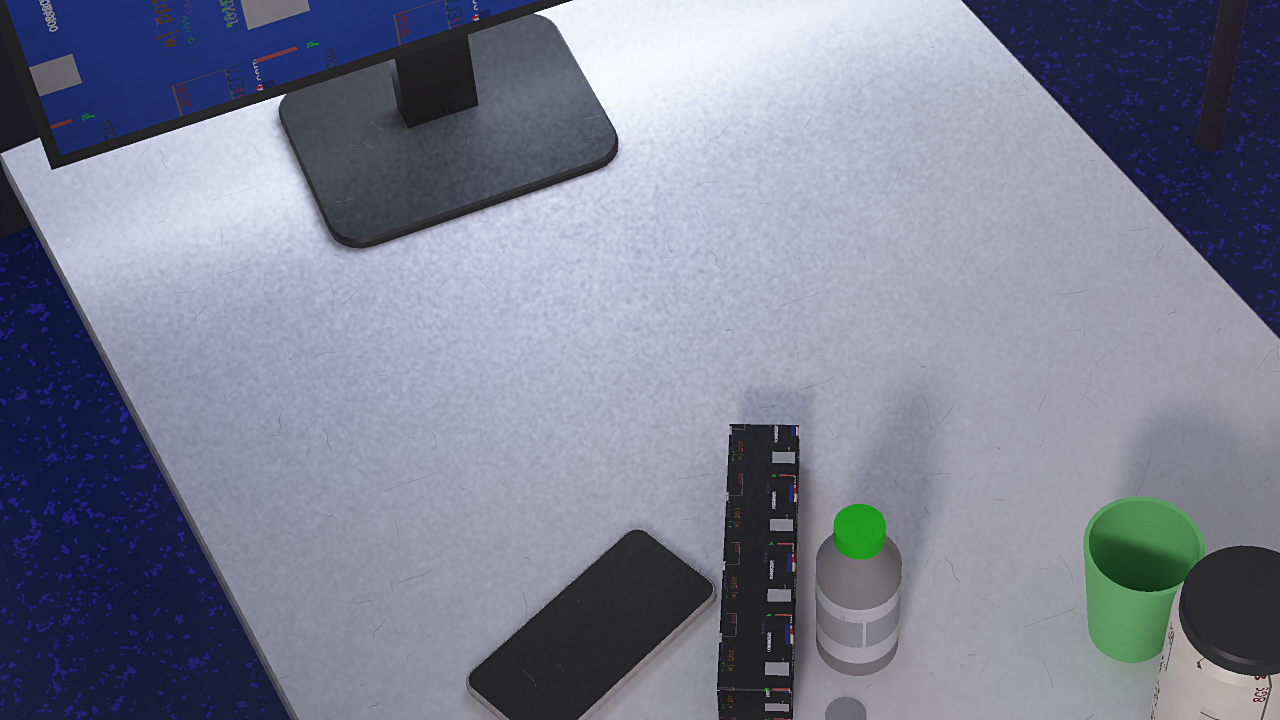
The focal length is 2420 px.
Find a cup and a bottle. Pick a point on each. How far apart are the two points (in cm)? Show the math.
Cup: at (1137, 561), depth ≈ 147.1 cm
Bottle: at (858, 593), depth ≈ 140.5 cm
Offset in the image plane ≈ 17.6 cm
Depth offset = 147.1 - 140.5 = 6.6 cm
Total distance = √(offset in the image plane² + depth offset²) = √(17.6² + 6.6²) = 18.8 cm
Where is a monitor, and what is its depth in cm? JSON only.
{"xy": [342, 132], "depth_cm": 177.1}
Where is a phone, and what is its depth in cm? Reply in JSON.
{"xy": [593, 633], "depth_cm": 149.5}
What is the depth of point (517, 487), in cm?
157.7
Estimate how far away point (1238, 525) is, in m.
1.526
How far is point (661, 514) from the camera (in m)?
1.557
